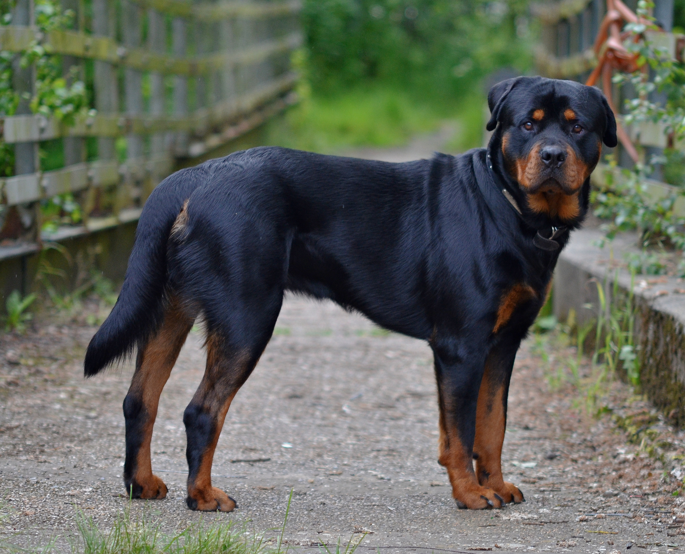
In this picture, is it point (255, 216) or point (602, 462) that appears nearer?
point (255, 216)

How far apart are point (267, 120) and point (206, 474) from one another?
2045 centimetres

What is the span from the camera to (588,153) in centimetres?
580

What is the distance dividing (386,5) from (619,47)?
107ft

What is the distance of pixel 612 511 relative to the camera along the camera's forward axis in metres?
5.79

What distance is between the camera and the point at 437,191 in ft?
20.4

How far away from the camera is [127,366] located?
970 centimetres

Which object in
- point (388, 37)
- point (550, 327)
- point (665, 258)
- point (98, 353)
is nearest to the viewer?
point (98, 353)

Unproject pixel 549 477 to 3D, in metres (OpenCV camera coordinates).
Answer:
(0.89, 0.86, 6.67)

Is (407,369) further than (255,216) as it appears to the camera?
Yes

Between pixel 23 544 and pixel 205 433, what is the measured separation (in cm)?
98

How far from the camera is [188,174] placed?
585 cm

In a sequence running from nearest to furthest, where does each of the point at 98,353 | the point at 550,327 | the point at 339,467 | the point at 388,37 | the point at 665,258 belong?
1. the point at 98,353
2. the point at 339,467
3. the point at 665,258
4. the point at 550,327
5. the point at 388,37

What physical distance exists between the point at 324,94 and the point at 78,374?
3080cm

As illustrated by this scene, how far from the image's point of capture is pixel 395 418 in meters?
8.16

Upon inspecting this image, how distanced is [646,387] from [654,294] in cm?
47

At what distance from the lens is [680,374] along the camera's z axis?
687 centimetres

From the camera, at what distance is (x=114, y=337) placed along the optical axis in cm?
548

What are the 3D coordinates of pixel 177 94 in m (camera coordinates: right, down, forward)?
(-1.69, -1.88, 15.89)

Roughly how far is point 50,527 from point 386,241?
1.85 m

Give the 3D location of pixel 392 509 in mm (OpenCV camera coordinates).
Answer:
(186, 864, 5746)

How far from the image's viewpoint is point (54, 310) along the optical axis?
10.2 m

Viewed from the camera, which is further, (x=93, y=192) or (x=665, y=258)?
(x=93, y=192)
